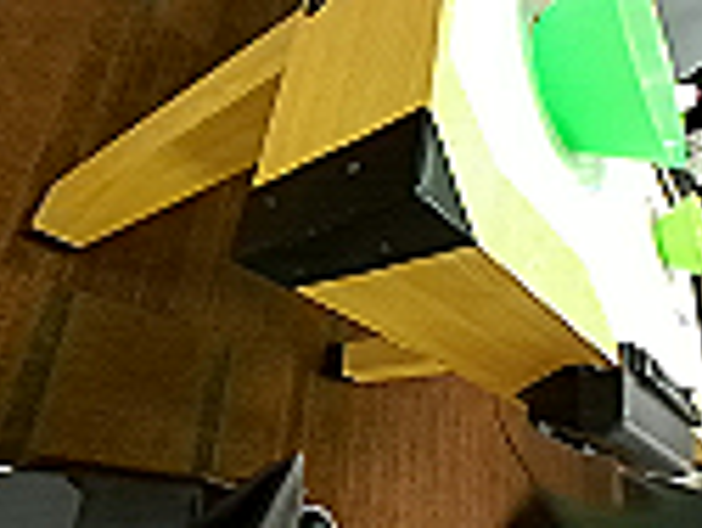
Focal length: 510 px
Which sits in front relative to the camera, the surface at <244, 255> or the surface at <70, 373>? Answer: The surface at <244, 255>.
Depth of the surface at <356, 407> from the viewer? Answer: About 131.2cm.
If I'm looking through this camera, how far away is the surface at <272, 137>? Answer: About 34.7cm.
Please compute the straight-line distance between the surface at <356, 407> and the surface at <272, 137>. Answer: About 106.9cm.
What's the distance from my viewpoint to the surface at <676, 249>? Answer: About 65.0cm.
